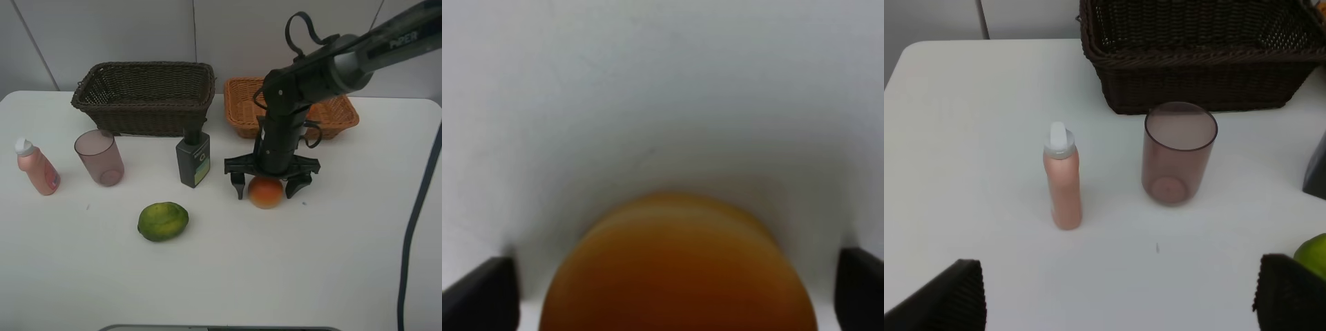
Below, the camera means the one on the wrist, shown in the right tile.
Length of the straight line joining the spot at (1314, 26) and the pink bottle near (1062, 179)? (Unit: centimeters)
approx. 38.2cm
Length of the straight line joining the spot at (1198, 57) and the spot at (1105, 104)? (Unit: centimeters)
approx. 15.1cm
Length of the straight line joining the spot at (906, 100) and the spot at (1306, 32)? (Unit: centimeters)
approx. 53.5cm
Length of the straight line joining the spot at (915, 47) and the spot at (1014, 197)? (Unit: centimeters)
approx. 34.5cm
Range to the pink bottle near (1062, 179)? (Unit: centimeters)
approx. 38.1cm
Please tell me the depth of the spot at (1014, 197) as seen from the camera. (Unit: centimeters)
approx. 46.8cm
